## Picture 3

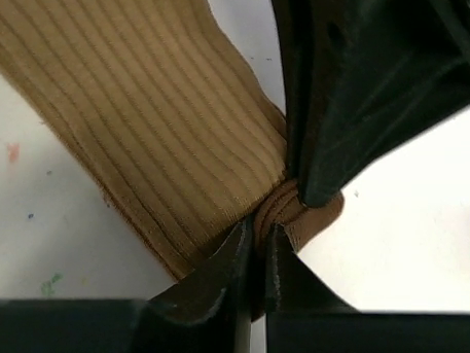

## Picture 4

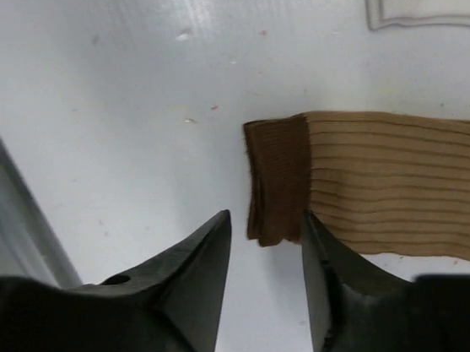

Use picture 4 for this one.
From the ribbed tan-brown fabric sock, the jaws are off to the left as seen in the photo.
